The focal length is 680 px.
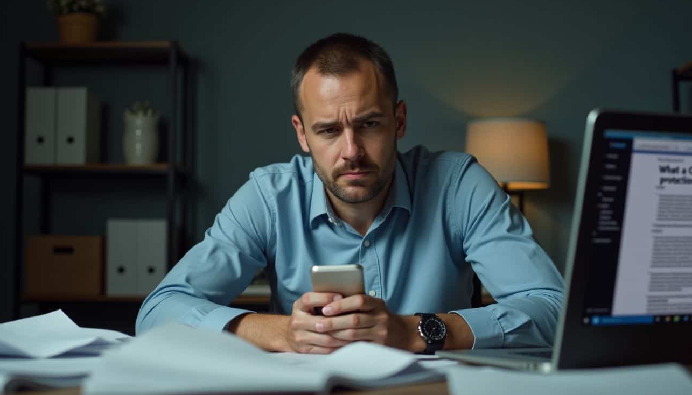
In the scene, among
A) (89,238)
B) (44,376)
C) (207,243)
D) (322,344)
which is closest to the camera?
(44,376)

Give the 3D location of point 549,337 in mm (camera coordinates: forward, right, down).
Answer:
(1205, 359, 248)

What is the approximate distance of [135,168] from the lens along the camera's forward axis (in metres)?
2.96

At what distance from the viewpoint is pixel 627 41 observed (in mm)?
3381

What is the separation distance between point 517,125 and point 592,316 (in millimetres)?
2283

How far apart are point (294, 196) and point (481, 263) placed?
462mm

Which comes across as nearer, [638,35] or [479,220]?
[479,220]

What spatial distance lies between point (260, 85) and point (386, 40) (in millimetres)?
663

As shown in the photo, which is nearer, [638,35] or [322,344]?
[322,344]

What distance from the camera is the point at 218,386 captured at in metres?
0.61

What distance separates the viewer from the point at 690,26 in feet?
11.0

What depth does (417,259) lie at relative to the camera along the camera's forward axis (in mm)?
1545

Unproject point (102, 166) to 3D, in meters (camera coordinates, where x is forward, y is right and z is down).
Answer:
(2.93, -1.05, -0.14)

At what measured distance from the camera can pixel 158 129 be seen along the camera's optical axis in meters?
3.22

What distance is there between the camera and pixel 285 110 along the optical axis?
131 inches

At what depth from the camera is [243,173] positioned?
3320 mm

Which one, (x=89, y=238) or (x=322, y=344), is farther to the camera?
(x=89, y=238)

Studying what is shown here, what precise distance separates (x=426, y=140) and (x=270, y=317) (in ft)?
7.53

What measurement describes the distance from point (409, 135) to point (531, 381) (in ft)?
9.18

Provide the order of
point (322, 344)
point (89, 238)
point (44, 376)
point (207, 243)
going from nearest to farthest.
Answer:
point (44, 376) < point (322, 344) < point (207, 243) < point (89, 238)

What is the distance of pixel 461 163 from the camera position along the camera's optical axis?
1613 mm

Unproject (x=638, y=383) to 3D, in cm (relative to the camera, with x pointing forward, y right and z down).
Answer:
(61, 26, 17)

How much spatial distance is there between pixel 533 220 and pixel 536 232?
6 centimetres
